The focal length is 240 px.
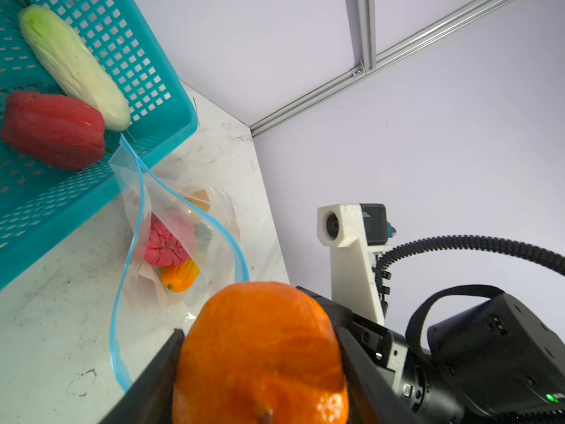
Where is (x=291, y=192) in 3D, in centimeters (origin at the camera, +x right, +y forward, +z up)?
(2.4, 79.2, 6.2)

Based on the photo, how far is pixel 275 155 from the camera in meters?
0.810

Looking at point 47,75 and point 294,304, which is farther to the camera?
point 47,75

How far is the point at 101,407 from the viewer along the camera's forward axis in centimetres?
21.9

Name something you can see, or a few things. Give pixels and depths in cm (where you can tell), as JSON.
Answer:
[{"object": "white cabbage", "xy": [75, 69], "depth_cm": 23.9}, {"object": "zip-top bag", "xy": [178, 227]}]

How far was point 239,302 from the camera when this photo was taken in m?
0.078

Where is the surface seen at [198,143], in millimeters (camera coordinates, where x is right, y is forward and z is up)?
(-182, 495, 138)

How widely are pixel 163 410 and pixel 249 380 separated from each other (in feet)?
0.109

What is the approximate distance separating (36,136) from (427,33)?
2.729 feet

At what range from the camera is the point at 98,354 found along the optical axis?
0.229m

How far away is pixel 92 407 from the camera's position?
21.3cm

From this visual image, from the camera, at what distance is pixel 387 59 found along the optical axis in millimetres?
682

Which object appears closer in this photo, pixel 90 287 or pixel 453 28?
pixel 90 287

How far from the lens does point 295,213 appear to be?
78.6 centimetres

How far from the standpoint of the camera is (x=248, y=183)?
0.660 m

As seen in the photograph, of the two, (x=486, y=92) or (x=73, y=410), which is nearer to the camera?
(x=73, y=410)

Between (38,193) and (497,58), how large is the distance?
925 millimetres

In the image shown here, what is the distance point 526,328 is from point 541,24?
0.786 m
